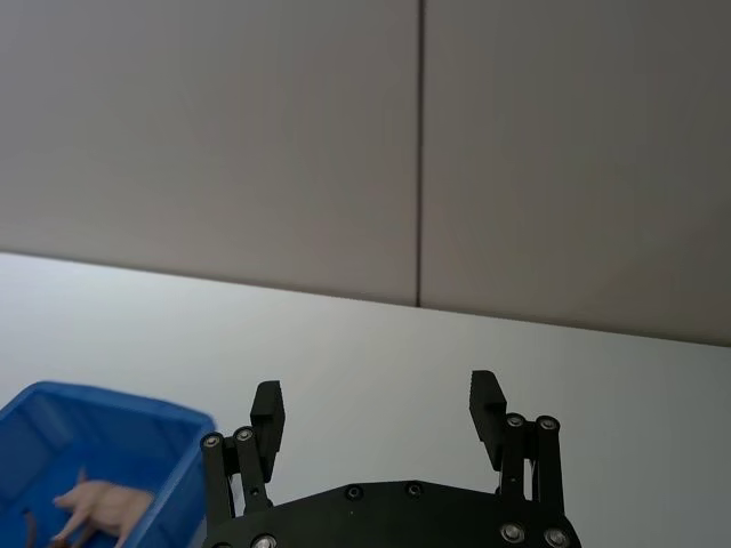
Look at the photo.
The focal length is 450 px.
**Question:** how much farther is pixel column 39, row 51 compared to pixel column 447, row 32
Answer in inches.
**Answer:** 5.0 inches.

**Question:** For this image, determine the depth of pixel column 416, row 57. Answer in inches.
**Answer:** 15.6 inches.

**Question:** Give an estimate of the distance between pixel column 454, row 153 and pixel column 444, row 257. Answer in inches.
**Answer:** 4.8 inches.

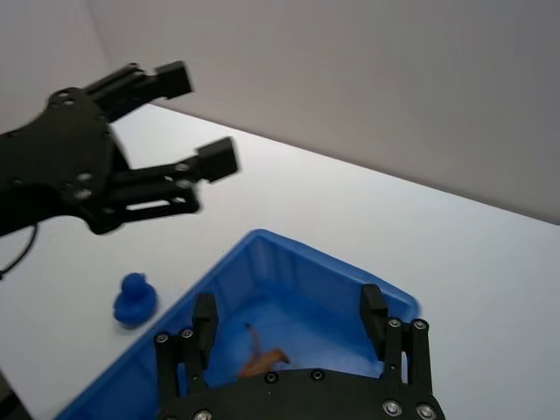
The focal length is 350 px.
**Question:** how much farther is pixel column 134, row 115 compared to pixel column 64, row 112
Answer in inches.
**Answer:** 23.3 inches.

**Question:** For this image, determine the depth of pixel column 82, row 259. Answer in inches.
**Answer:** 18.3 inches.

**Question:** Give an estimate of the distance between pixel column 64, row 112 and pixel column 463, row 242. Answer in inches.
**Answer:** 16.6 inches.

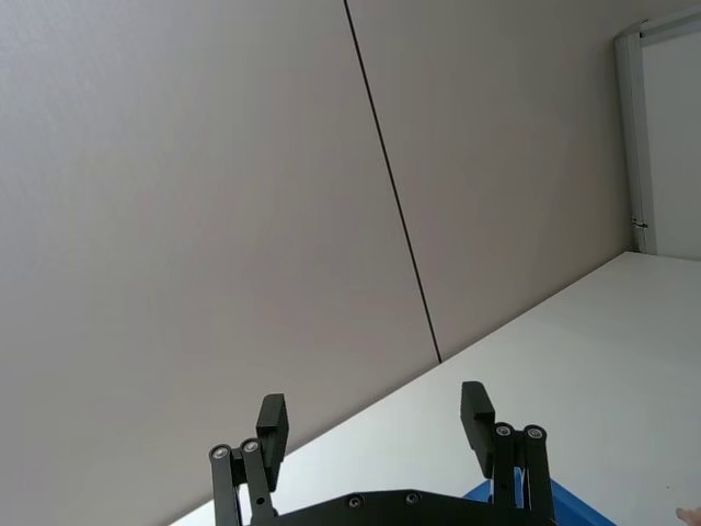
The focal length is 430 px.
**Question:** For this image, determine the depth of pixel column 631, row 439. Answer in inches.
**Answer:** 15.9 inches.

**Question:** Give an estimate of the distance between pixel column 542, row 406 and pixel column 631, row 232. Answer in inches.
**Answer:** 18.1 inches.

